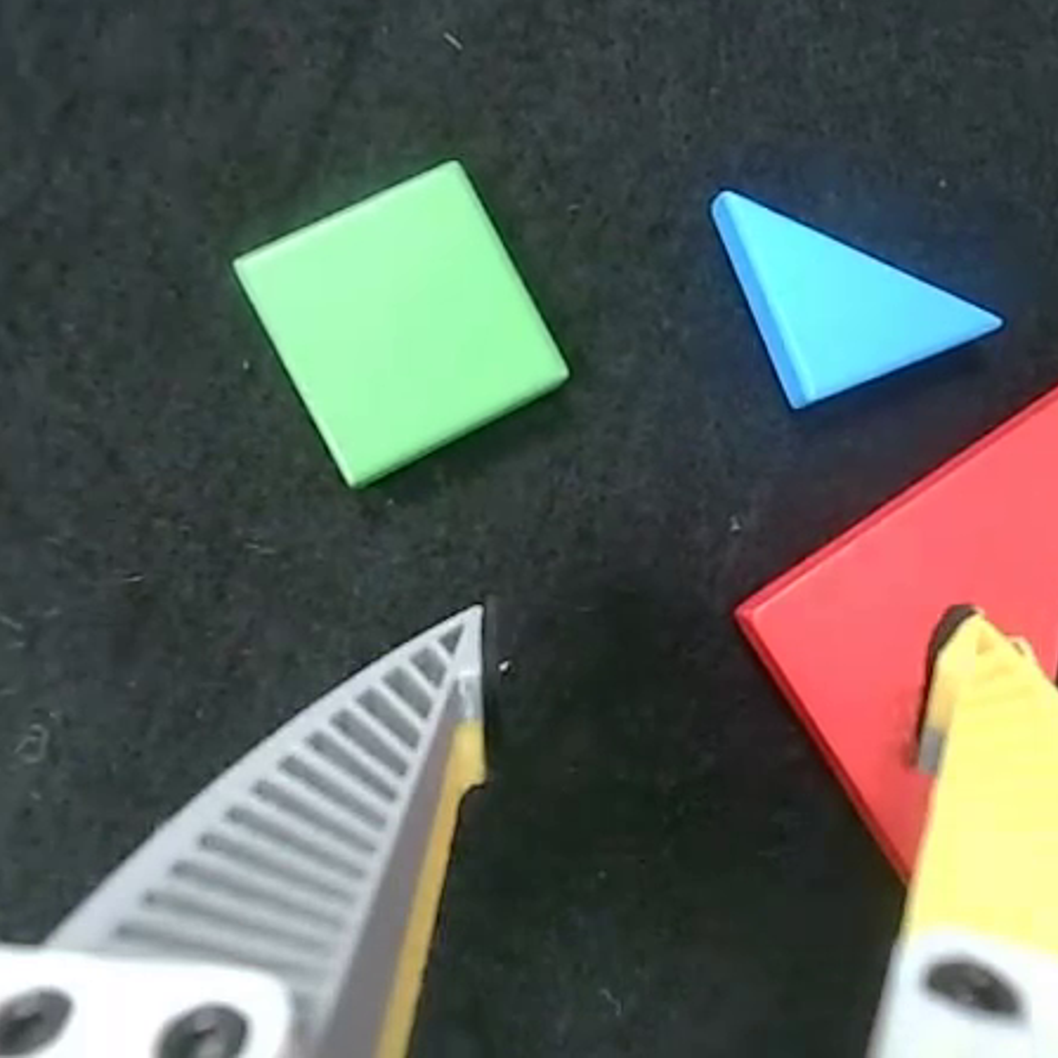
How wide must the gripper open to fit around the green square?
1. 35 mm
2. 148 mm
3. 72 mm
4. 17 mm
1
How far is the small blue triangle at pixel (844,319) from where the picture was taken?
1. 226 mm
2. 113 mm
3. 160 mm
3
